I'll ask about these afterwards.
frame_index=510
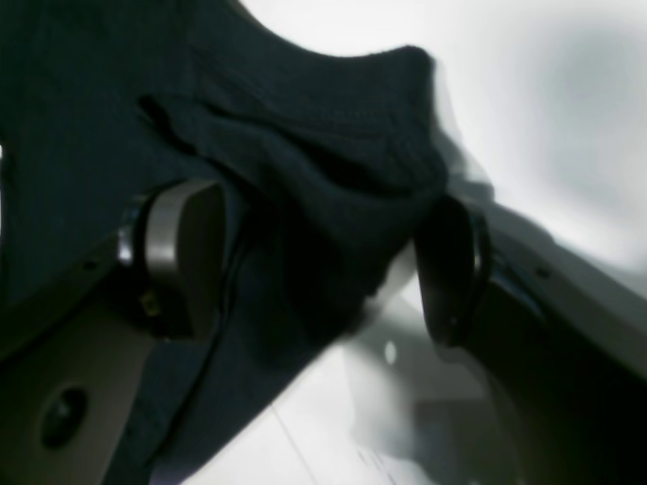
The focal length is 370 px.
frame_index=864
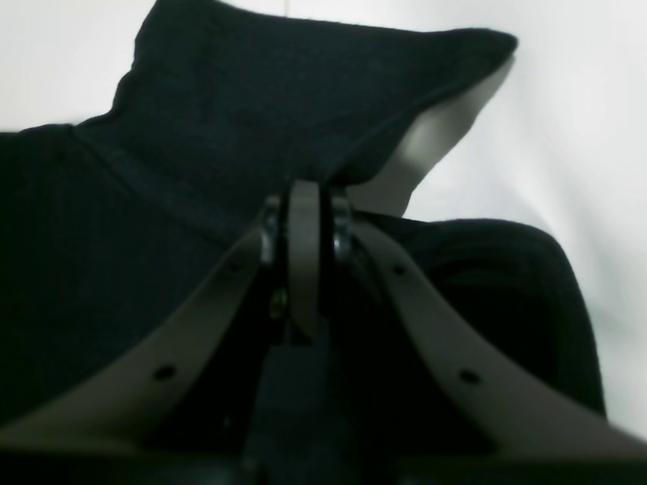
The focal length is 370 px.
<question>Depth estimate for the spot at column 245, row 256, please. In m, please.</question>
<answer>0.091 meters</answer>
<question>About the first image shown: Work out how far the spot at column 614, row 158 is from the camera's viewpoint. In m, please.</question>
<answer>0.103 meters</answer>
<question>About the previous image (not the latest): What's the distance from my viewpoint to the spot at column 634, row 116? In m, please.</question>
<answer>0.100 meters</answer>
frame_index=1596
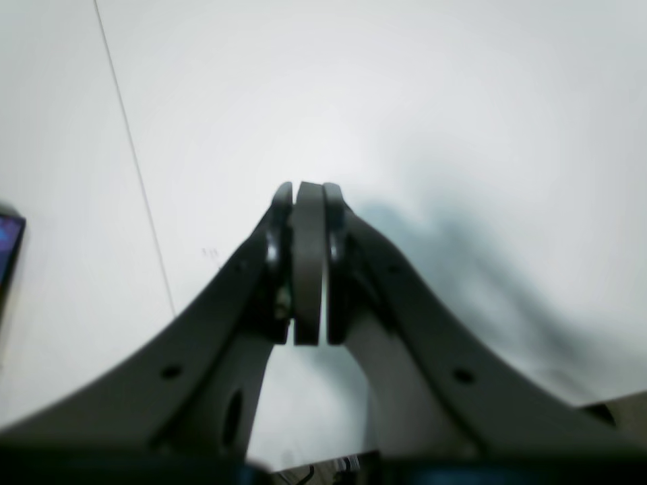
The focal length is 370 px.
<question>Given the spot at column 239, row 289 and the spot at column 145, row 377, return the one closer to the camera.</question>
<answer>The spot at column 145, row 377</answer>
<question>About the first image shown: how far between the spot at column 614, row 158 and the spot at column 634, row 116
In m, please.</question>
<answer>0.012 meters</answer>
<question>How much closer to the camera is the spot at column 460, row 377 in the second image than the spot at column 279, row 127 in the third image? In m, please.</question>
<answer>0.155 meters</answer>
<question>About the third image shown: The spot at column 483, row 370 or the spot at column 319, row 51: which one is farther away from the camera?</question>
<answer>The spot at column 319, row 51</answer>
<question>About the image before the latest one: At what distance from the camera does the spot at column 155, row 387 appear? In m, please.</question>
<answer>0.055 meters</answer>
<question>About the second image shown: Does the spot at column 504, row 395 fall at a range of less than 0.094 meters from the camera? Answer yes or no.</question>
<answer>Yes</answer>
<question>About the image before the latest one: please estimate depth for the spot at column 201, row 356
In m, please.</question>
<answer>0.061 meters</answer>
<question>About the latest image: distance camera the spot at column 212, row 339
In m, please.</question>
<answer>0.064 meters</answer>
